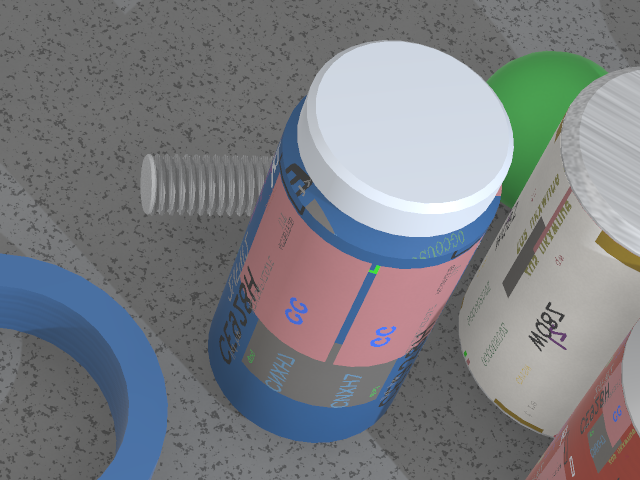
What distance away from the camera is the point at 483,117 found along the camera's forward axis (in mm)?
552

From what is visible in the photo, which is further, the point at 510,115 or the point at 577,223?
the point at 510,115

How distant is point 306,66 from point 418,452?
15.4 cm

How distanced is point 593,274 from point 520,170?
0.090 m

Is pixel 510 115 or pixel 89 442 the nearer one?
pixel 89 442

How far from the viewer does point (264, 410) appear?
2.033 feet

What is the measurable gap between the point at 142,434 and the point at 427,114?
130mm

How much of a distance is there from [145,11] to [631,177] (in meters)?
0.211

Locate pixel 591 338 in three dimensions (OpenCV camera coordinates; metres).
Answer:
(0.081, 0.029, 0.607)

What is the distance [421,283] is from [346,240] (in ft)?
0.093

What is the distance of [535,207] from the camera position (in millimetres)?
603

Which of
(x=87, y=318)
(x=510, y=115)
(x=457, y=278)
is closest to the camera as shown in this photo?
(x=457, y=278)

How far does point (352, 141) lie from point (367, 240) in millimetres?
27

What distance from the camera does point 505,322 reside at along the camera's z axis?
2.072 ft

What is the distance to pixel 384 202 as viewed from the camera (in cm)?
53.0

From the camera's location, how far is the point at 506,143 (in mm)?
548

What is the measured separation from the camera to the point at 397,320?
22.54 inches

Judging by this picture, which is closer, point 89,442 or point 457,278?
point 457,278

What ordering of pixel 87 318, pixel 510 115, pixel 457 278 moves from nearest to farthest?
pixel 457 278, pixel 87 318, pixel 510 115

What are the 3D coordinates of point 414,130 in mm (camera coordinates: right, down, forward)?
(25, -29, 543)

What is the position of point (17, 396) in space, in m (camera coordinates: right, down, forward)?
(-0.092, 0.048, 0.620)

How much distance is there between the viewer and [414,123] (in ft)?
1.787

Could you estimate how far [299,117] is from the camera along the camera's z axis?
553 millimetres
